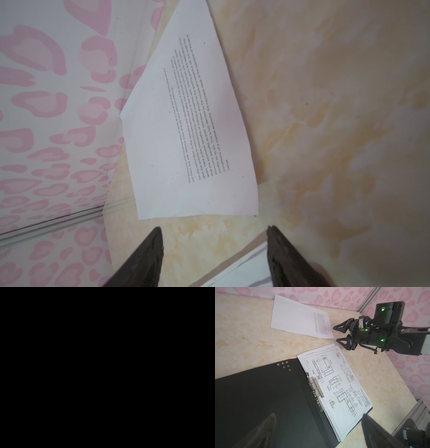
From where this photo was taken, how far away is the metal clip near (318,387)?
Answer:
308 mm
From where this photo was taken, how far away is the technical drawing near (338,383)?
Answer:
374 mm
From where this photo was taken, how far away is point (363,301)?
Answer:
723 mm
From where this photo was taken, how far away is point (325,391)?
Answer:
334 mm
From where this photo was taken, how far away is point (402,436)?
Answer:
398 mm
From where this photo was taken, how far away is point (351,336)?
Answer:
352 mm
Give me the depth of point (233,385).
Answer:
231 mm
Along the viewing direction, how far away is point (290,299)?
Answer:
466 mm
